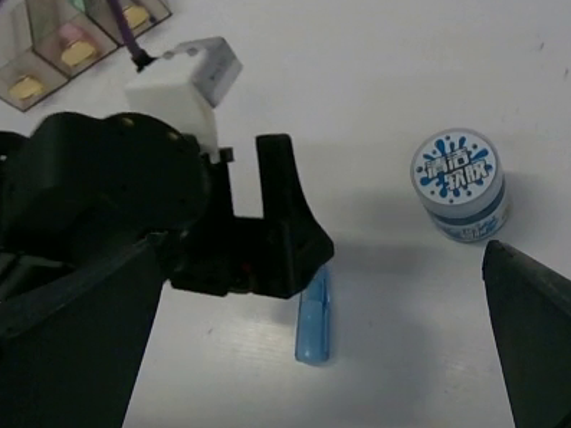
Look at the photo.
Query: Could you tell me how far apart point (114, 52) and the roll at (459, 184) really are? Write numbers in words.
Result: Five hundred ten millimetres
Query: Could you tell me how far apart point (469, 240) and point (140, 39) really are? Write numbers in words.
Result: Four hundred ninety-three millimetres
Query: Could you tell me how far apart point (496, 217) and point (377, 206) really are? Write numbers in words.
Result: One hundred eight millimetres
Query: Could you tell me how far apart point (377, 404) and point (117, 348) really are? Write numbers in words.
Result: Three hundred thirty-one millimetres
Query: Depth to the roll at (459, 184), please. Write numbers in words.
Result: Three hundred eighty-two millimetres
Query: Check whether point (117, 348) lies at a greater depth than point (496, 217). Answer yes or no.
Result: No
Query: Is point (469, 240) more than 340 millimetres from where the picture was taken? Answer yes or no.
Result: Yes
